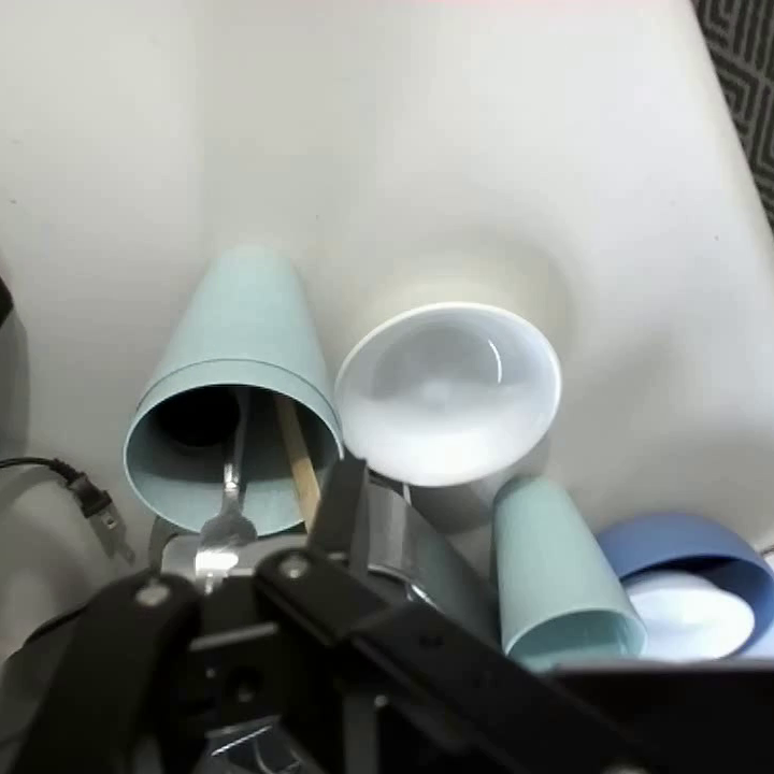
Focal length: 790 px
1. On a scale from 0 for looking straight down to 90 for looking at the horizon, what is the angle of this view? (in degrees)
37 degrees
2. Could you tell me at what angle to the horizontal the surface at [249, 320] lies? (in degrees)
80 degrees
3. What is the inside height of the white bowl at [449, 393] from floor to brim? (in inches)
0.9 inches
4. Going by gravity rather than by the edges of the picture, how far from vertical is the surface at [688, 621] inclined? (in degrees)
77 degrees
